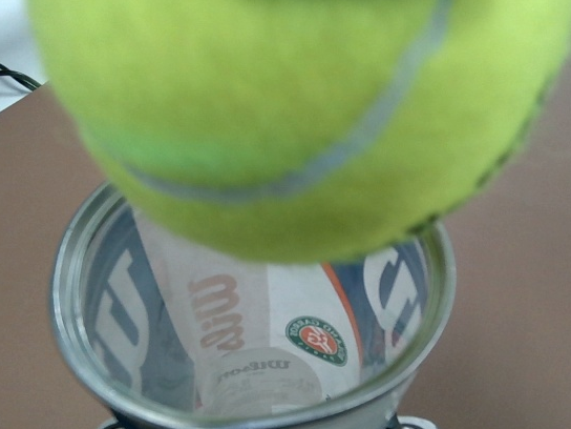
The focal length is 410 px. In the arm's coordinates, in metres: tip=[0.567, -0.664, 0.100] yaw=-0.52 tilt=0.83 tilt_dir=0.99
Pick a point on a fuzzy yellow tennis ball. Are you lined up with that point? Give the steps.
Fuzzy yellow tennis ball: pixel (281, 127)
Where the gripper would land if it went straight down: (274, 406)
Gap right in the image ≈ 0.001 m
Gap up in the image ≈ 0.000 m
Image right, in the arm's axes = (cos(yaw), sin(yaw)) = (cos(-0.52), sin(-0.52)) = (0.868, -0.497)
Image up, in the arm's axes = (-sin(yaw), cos(yaw)) = (0.497, 0.868)
Move = gap right × image right + gap up × image up = 0.001 × (0.868, -0.497) + 0.000 × (0.497, 0.868) = (0.001, 0.000) m
New position = tip + move = (0.567, -0.664) + (0.001, 0.000) = (0.568, -0.664) m
Distance to move = √(0.001² + 0.000²) = 0.001 m
Lined up (within 0.02 m)? 0.001 < 0.02, so yes
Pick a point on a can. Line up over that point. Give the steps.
Can: pixel (256, 379)
Where the gripper would land if it went straight down: (274, 406)
Gap right in the image ≈ -0.009 m
Gap up in the image ≈ 0.022 m
Image right, in the arm's axes = (cos(yaw), sin(yaw)) = (cos(-0.52), sin(-0.52)) = (0.868, -0.497)
Image up, in the arm's axes = (-sin(yaw), cos(yaw)) = (0.497, 0.868)
Move = gap right × image right + gap up × image up = -0.009 × (0.868, -0.497) + 0.022 × (0.497, 0.868) = (0.003, 0.024) m
New position = tip + move = (0.567, -0.664) + (0.003, 0.024) = (0.570, -0.640) m
Distance to move = √(0.003² + 0.024²) = 0.024 m
Already lined up (within 0.02 m)? 0.024 ≥ 0.02, so no
